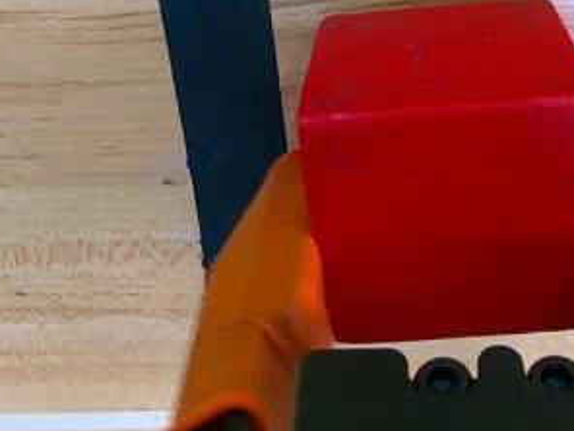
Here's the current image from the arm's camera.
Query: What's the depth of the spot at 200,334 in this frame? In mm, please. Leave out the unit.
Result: 103
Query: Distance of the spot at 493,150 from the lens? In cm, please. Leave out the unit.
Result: 9.9
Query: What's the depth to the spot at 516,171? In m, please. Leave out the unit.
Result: 0.100
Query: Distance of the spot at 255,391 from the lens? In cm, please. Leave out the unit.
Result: 9.1
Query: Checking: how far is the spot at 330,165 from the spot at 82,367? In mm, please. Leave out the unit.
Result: 105
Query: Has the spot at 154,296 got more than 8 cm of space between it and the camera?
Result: yes
